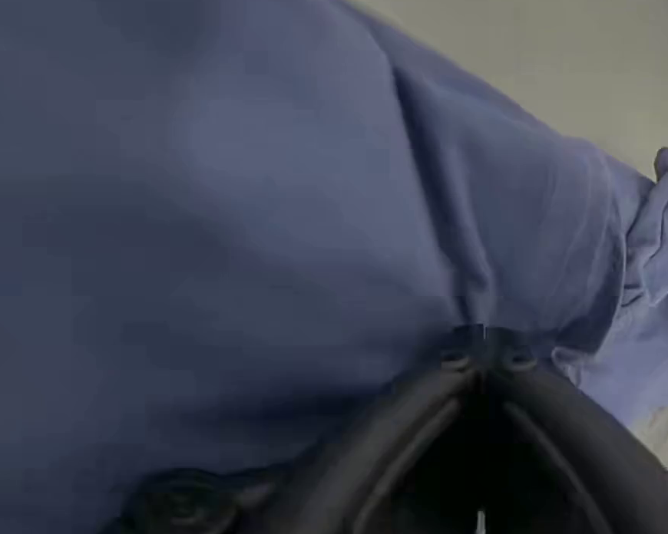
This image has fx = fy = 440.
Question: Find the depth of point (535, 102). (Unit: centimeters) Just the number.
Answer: 17.6

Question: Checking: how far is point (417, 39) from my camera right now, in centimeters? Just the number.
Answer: 13.3

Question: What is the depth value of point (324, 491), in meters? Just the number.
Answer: 0.065

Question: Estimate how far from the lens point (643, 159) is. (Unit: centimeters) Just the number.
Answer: 26.4

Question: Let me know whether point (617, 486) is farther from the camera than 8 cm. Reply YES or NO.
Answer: NO

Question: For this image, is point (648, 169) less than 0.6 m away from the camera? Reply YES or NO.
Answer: YES

